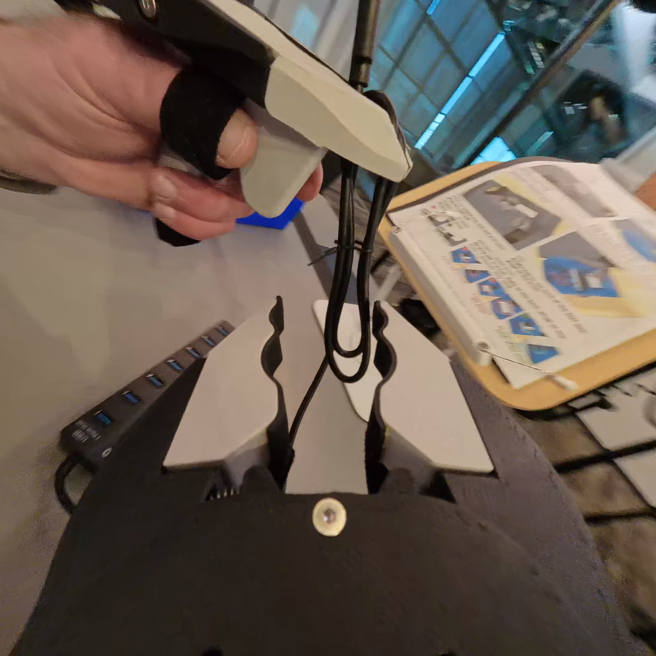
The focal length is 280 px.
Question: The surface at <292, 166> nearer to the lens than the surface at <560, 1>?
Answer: Yes

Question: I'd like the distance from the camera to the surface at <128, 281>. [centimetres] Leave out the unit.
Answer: 30.8

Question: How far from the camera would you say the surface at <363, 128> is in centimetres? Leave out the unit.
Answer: 9.6

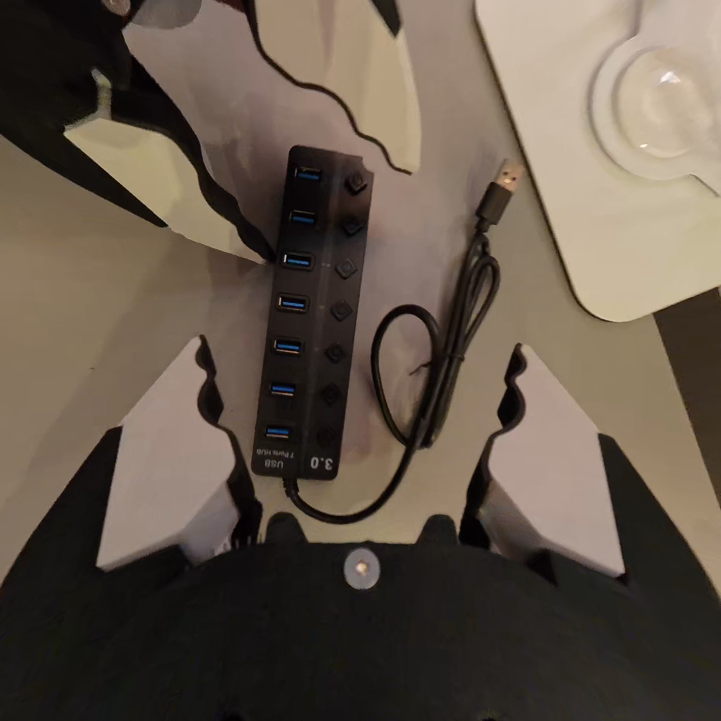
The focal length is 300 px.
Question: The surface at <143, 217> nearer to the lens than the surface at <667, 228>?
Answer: Yes

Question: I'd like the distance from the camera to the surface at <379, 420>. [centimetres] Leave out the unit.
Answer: 18.1

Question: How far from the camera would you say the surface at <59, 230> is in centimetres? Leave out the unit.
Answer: 16.8

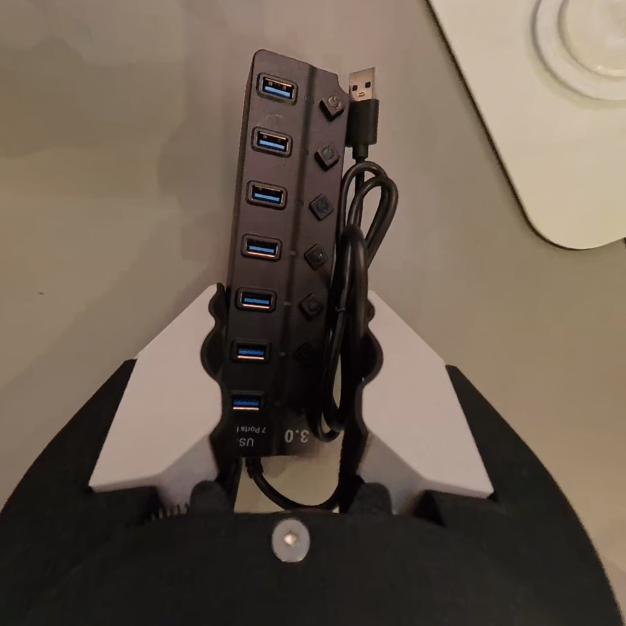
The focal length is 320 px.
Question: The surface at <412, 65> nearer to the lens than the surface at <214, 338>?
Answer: No

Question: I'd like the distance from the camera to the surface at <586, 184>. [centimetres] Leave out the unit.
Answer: 19.4

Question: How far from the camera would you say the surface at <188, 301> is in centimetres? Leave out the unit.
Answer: 18.1

